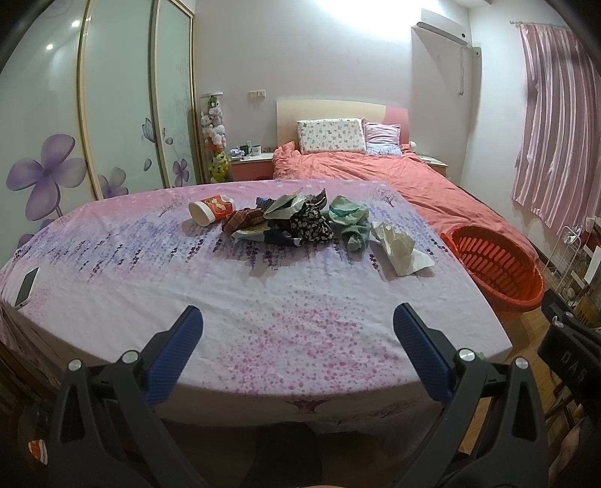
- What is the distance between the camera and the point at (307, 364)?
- about 21.1 cm
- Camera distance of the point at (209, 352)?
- about 21.7 cm
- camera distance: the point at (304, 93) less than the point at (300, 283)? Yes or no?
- no
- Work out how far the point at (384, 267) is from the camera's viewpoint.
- about 33.6 cm
